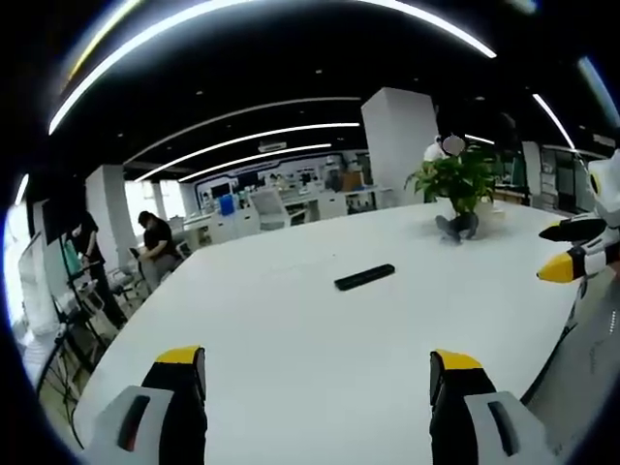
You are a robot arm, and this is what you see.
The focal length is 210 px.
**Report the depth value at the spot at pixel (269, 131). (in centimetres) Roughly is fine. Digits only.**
391

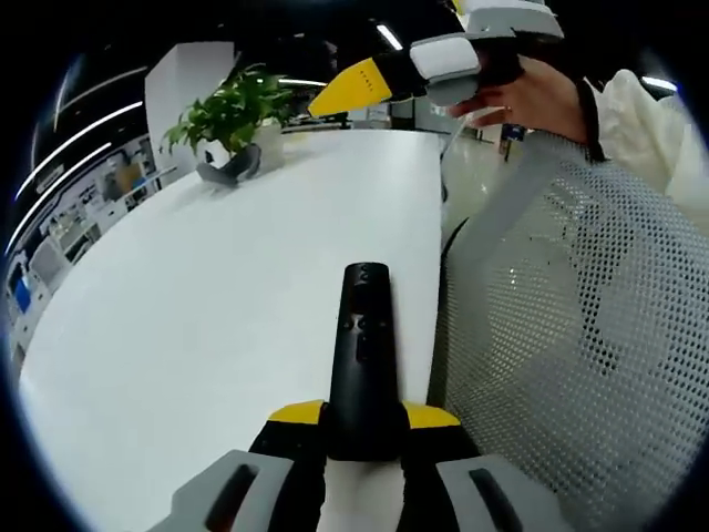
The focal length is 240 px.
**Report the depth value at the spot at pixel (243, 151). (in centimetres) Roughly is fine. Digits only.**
47

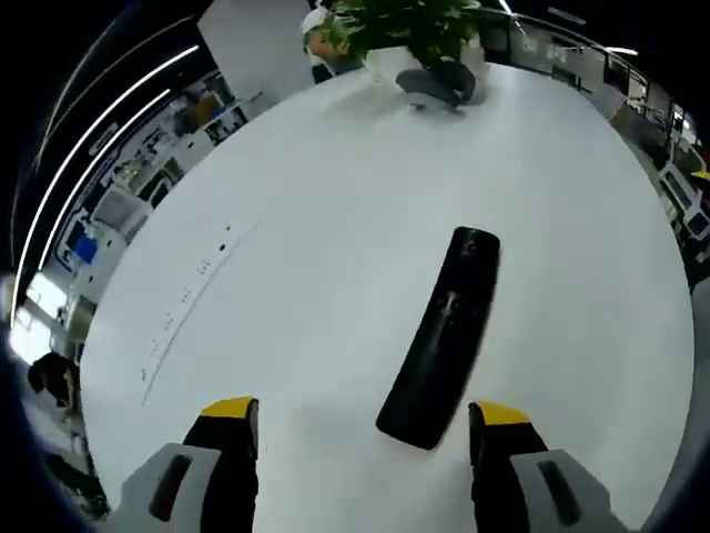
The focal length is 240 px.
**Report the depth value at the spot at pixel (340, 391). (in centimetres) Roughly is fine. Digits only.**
14

